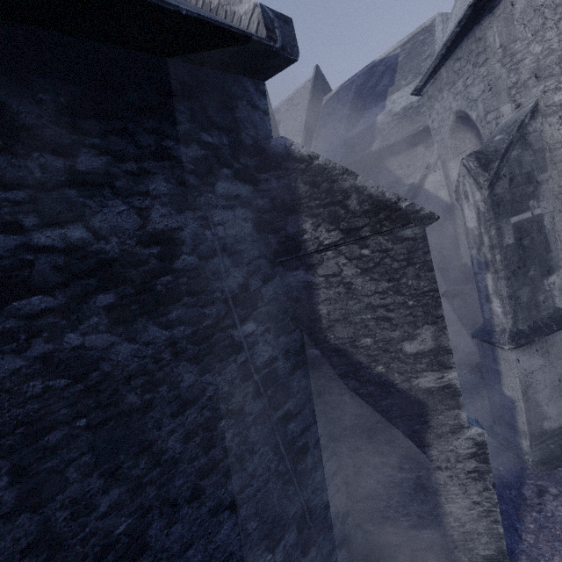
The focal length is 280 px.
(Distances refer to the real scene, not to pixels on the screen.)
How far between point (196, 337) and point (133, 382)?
581mm

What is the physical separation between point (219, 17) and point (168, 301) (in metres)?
3.06

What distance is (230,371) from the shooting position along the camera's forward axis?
8.79 ft

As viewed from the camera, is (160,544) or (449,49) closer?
(160,544)

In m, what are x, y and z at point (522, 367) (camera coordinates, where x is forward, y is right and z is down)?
(4.60, 3.96, 1.42)

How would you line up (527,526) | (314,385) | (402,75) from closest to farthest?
(314,385) < (527,526) < (402,75)

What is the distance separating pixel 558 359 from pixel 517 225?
240 centimetres

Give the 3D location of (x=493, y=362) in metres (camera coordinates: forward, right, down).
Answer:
(4.97, 3.75, 1.44)

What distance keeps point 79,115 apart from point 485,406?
27.9 feet

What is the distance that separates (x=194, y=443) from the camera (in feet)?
7.80

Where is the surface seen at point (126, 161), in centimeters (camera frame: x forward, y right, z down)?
(224, -124, -96)

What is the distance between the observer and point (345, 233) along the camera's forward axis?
3.01m

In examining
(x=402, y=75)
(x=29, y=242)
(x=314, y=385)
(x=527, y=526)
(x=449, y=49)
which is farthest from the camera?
(x=402, y=75)

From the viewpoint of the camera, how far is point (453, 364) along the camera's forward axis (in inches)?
122

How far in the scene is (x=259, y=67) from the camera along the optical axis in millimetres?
3027

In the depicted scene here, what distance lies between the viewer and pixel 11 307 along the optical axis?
171cm

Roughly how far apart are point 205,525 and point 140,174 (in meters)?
2.98

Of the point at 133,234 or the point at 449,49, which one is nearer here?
the point at 133,234

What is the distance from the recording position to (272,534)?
9.21 ft

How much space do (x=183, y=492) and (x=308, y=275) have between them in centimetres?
231

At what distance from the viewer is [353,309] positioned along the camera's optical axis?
10.5 ft

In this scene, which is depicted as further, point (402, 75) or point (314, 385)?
point (402, 75)

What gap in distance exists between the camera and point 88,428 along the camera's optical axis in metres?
1.90
